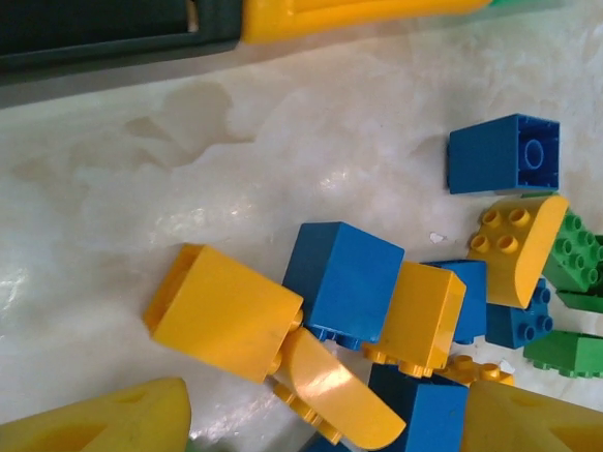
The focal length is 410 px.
Q1. Which way — right or left — should the gripper move to line up with the yellow brick at pixel x=214, y=310?
A1. left

Q2. When the blue brick at pixel x=343, y=269 is moved to the yellow brick at pixel x=214, y=310, does it go right or left in the photo?
A2. left

Q3. Relative to the yellow brick at pixel x=214, y=310, how far left/right, up/down and forward/back is the green lego at pixel x=577, y=354, using the camera's directions?
A3. 0.173 m to the right, 0.039 m down, 0.099 m forward

Q4. Would you say the green lego at pixel x=577, y=354 is closer to the viewer than the blue brick at pixel x=343, y=269, or farther from the viewer?
A4. farther

